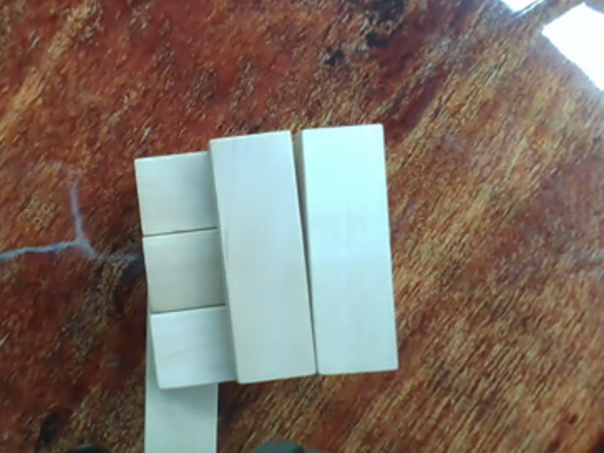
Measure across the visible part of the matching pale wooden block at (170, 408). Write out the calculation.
Physical size ≈ 2.4 cm
Opposite edges: (144, 408), (215, 410)
Size in the image = √((215 − 144)² + (410 − 408)²) = 71 px
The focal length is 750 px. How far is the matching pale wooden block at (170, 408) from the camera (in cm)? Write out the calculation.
Depth = focal length × physical size / size in the image = 750 × 2.4 / 71 = 25.4 cm
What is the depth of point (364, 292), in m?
0.23
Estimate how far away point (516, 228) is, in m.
0.34
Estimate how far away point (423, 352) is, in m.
0.34
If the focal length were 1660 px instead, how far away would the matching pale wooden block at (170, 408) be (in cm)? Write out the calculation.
Depth = focal length × physical size / size in the image = 1660 × 2.4 / 71 = 56.1 cm
